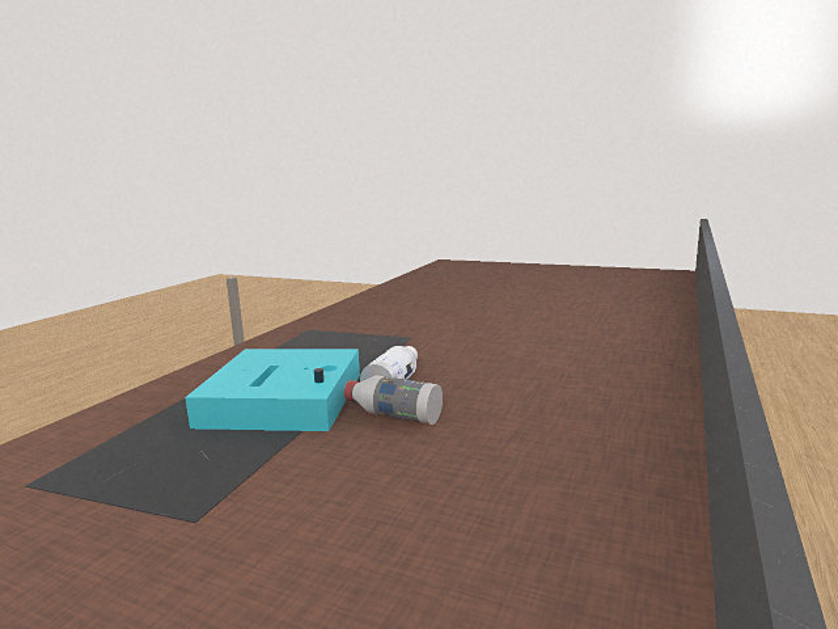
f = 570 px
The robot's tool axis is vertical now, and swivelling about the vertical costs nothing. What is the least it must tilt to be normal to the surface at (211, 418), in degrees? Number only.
90
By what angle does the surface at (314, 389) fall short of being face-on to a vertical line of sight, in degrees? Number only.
1
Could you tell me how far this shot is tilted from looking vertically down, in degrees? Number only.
75
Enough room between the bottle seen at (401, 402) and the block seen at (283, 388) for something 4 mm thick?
yes
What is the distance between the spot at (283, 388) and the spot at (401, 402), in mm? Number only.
169
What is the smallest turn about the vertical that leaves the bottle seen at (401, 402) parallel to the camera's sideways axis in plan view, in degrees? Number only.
25
